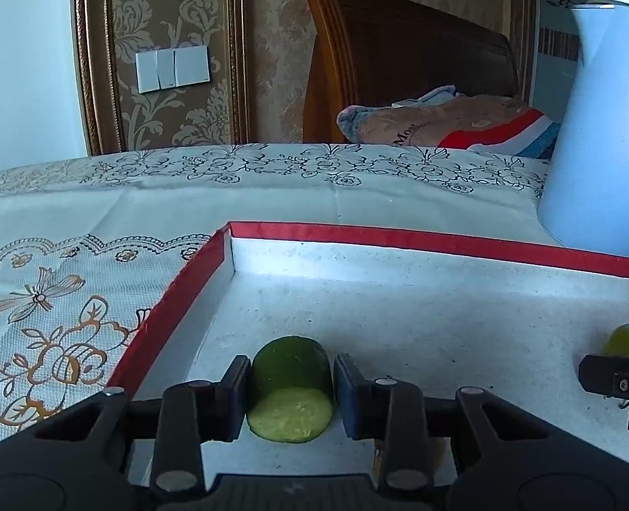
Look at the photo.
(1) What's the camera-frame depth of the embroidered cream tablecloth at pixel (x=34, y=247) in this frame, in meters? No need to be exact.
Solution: Approx. 0.27 meters.
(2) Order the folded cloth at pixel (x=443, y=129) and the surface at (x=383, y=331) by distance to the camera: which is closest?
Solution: The surface at (x=383, y=331).
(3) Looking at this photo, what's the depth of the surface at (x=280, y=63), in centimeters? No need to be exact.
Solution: Approx. 102 centimeters.
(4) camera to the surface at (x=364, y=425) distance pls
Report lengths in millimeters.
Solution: Approx. 100 millimeters.
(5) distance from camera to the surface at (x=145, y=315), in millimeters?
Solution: Approx. 209 millimeters.
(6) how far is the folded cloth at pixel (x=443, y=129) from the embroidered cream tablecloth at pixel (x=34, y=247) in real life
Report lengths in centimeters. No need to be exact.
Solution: Approx. 97 centimeters.
